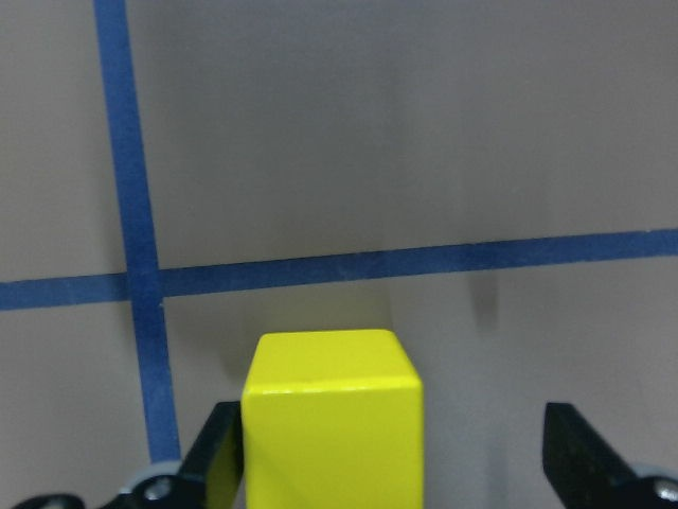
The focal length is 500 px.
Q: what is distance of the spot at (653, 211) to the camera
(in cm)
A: Somewhere near 18.3 cm.
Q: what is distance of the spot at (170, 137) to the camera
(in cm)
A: Somewhere near 16.7 cm.
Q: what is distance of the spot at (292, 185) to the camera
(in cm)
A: Somewhere near 17.2 cm.
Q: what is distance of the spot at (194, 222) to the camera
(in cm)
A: Somewhere near 17.2 cm.
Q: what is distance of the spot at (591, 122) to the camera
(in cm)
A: Somewhere near 17.6 cm.
